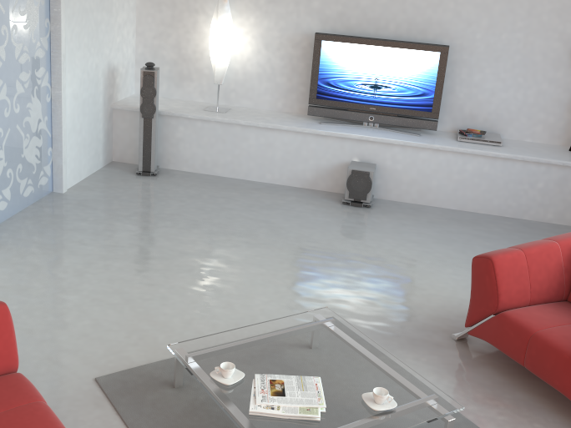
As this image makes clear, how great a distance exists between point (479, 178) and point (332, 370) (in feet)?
13.0

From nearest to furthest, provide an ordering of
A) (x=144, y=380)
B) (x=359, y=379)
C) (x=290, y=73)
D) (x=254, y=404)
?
(x=254, y=404), (x=359, y=379), (x=144, y=380), (x=290, y=73)

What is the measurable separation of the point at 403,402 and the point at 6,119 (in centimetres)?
406

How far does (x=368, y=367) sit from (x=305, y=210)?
321cm

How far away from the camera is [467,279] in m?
5.95

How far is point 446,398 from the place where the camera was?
12.6ft

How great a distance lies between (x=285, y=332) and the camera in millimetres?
4325

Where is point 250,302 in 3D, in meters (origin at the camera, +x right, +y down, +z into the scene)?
(-0.25, 0.62, 5.27)

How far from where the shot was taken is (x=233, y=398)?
3.67m

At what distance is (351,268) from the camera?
19.6ft

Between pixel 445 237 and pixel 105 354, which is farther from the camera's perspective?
pixel 445 237

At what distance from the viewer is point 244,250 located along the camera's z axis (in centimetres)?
611

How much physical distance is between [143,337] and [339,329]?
1254 millimetres

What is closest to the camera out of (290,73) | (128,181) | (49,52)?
(49,52)

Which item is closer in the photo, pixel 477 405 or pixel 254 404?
pixel 254 404

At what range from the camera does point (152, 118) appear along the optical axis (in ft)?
24.7

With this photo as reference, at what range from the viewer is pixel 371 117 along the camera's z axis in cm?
775

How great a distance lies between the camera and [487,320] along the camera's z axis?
470 cm

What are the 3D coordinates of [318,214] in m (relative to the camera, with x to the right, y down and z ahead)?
(0.31, 0.01, 7.06)

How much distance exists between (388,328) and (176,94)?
4.35 meters

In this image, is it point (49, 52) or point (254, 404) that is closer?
point (254, 404)

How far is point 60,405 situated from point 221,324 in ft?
4.18

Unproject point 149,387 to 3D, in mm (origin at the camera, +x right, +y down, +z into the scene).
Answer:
(-767, 973, 4175)
